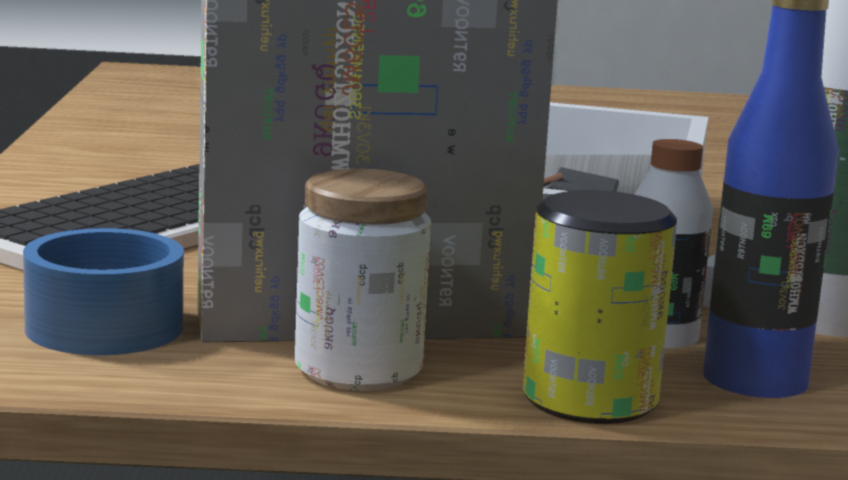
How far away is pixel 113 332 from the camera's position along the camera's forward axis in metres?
0.884

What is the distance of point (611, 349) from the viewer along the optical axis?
0.812m

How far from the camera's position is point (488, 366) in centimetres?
90.1

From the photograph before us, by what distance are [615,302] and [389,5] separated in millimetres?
213

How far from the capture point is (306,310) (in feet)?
2.794

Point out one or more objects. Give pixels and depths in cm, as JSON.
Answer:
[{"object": "jar", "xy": [362, 279], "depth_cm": 83.1}, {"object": "can", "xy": [598, 305], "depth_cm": 80.6}]

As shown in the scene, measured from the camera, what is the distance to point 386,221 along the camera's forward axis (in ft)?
2.714

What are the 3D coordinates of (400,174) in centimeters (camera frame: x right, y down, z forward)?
(-1.3, -3.6, 87.4)

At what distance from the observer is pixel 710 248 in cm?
116.3

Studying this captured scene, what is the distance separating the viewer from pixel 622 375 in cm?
81.8

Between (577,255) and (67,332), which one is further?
(67,332)

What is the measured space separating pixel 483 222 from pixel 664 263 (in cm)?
14.4

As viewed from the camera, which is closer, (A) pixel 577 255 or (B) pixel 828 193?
(A) pixel 577 255

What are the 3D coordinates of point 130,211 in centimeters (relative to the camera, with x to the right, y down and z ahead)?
(-20.8, -2.0, 111.3)

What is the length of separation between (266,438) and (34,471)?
1.480 m

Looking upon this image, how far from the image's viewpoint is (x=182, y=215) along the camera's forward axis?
1110 mm

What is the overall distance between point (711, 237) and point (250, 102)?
0.450m
